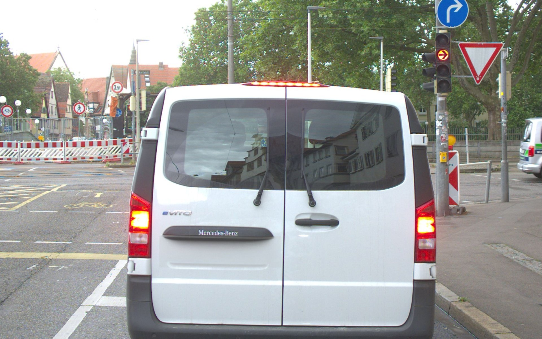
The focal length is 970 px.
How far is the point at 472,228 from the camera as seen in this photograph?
1581 cm

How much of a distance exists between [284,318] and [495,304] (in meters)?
3.80

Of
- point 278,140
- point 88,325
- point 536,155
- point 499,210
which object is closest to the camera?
point 278,140

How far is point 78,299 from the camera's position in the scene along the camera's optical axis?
9183 millimetres

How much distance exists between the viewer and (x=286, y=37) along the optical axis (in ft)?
159

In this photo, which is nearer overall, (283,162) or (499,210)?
(283,162)

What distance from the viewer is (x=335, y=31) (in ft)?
152

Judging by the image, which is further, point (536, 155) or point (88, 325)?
point (536, 155)

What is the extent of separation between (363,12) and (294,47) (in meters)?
6.86

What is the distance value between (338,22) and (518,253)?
32.0 metres

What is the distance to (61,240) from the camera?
13646 mm

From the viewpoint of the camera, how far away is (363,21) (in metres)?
41.2

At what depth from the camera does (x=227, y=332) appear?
5.48 m

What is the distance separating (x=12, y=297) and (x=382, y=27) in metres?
34.0

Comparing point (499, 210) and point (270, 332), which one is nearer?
point (270, 332)

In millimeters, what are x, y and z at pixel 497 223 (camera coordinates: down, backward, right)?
(965, -16522, 3897)

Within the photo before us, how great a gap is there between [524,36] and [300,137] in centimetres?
5035

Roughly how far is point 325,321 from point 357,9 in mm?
37131

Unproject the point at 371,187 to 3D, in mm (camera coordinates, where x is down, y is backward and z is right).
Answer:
(120, -5426, 571)

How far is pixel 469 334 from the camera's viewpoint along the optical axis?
801 cm

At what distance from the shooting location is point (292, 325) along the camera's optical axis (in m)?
5.45

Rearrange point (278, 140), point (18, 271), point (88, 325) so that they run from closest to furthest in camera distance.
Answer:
point (278, 140) → point (88, 325) → point (18, 271)

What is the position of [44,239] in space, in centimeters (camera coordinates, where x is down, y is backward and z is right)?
(104, -1380, -320)
